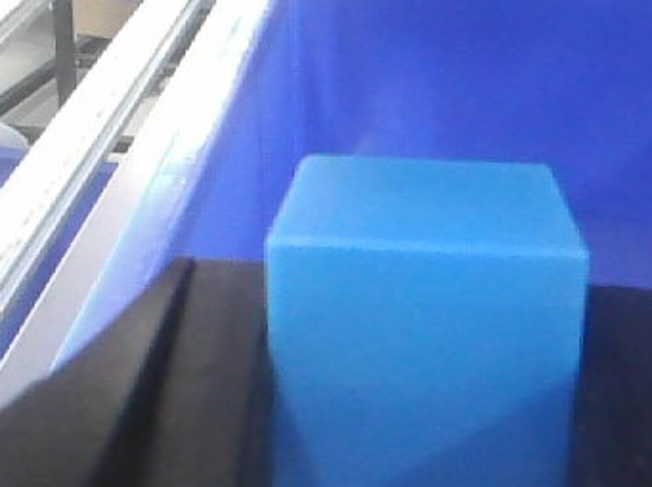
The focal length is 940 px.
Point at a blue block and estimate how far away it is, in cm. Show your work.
Pixel: (427, 281)
Edges: (270, 334), (577, 347)
Apparent size = sqrt((577 - 270)^2 + (347 - 334)^2) = 307 px
Physical size ≈ 3.3 cm
Distance from the camera = focal length * physical size / apparent size = 940 * 3.3 / 307 = 10.1 cm
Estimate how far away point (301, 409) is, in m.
0.105
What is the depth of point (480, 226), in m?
0.103
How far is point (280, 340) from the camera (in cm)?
10.1
